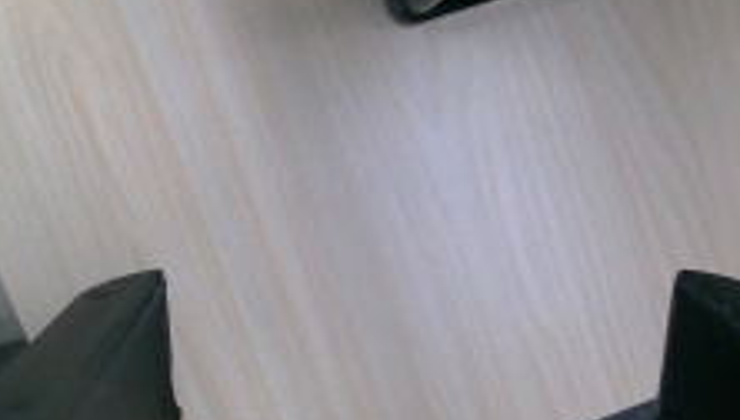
So how far away from us is the spot at pixel <578, 291> in this picture in centimeters? Just the number.
40.4

What's the spatial distance between the spot at pixel <658, 315> and the spot at pixel <548, 98> in centimeters? Just the number.
13.9

Tell me how far into the scene the spot at pixel <665, 75> sits, measured from the camera. Give it in centimeters. Just the number.
39.6

For this image, determine the depth of the spot at pixel <355, 45>. Give it in centimeters. Just the number.
37.6

Along the viewing direction, how far away is the spot at pixel <695, 168> in centimeters? Just the number.
40.4

How far from the camera would you say the spot at pixel <548, 98> is in centimeters? Just the number.
39.1

What distance is the spot at pixel <658, 315> from the camera at in centimeters? Just the number.
41.2

